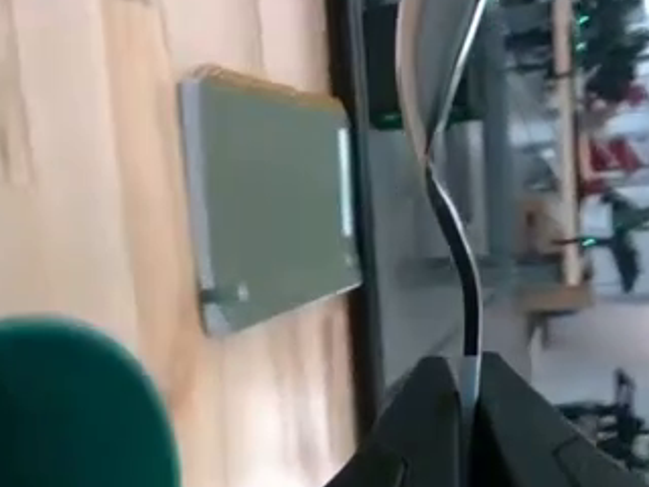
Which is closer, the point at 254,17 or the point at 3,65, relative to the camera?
the point at 3,65

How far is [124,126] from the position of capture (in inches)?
11.45

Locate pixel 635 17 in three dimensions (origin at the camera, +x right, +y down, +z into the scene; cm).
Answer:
(161.0, -116.8, 326.1)

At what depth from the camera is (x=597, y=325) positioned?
12.278 ft

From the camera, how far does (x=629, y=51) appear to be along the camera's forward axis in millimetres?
3269

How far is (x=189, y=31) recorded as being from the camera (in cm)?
33.4

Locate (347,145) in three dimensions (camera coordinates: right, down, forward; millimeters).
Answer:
(19, -72, 483)

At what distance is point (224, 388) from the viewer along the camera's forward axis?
1.142 ft

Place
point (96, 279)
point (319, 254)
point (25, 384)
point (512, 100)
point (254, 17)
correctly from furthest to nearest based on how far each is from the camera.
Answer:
1. point (512, 100)
2. point (319, 254)
3. point (254, 17)
4. point (96, 279)
5. point (25, 384)

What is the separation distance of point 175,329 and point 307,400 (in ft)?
0.48

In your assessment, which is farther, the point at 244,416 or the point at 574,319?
the point at 574,319

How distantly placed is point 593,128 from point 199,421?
342.4 centimetres

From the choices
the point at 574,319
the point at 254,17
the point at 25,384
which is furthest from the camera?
the point at 574,319

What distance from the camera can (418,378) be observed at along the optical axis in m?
0.09

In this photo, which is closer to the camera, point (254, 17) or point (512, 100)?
point (254, 17)

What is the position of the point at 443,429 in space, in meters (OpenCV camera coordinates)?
(0.014, 0.022, 0.075)

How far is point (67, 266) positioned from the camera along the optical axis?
25.9cm

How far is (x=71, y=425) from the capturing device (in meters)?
0.14

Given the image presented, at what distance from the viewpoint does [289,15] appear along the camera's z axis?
42.8 centimetres

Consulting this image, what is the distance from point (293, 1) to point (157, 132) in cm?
17.5

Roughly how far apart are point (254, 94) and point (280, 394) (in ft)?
0.59

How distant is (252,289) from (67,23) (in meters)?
0.16
